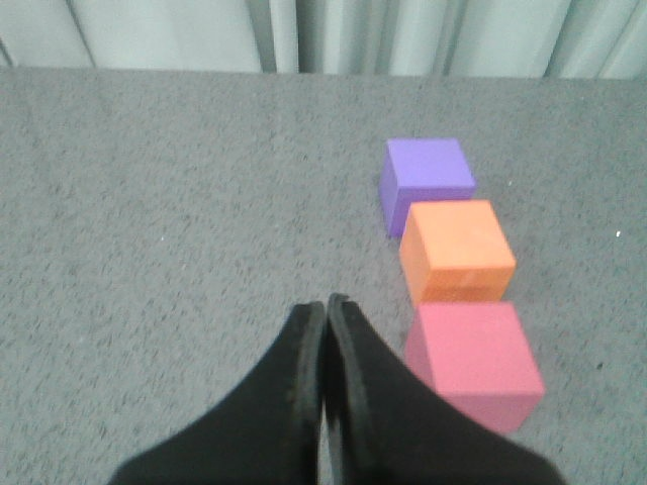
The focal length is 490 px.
Input: Is the surface at (207,425) more in the foreground than the surface at (440,66)? (yes/no)
Output: Yes.
Input: Is the surface at (612,229) more in the foreground than the surface at (379,29)? (yes/no)
Output: Yes.
Input: Is the surface at (570,237) more in the foreground than the surface at (292,390)? (yes/no)
Output: No.
